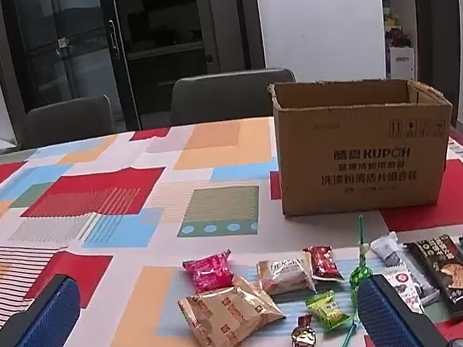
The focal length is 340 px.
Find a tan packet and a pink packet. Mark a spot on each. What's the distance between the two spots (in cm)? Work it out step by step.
Tan packet: at (227, 313), depth ≈ 27.9 cm
Pink packet: at (208, 269), depth ≈ 33.8 cm
Offset across the image ≈ 3.1 cm
Depth offset = 33.8 - 27.9 = 5.9 cm
Straight-line distance = sqrt(offset across the image^2 + depth offset^2) = sqrt(3.1^2 + 5.9^2) = 6.7 cm
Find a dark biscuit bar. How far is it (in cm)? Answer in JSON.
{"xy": [449, 277], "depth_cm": 27.2}
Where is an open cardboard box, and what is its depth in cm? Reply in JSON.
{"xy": [361, 149], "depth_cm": 38.0}
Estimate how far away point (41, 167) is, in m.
0.779
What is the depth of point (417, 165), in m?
0.379
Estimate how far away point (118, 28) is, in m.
1.573
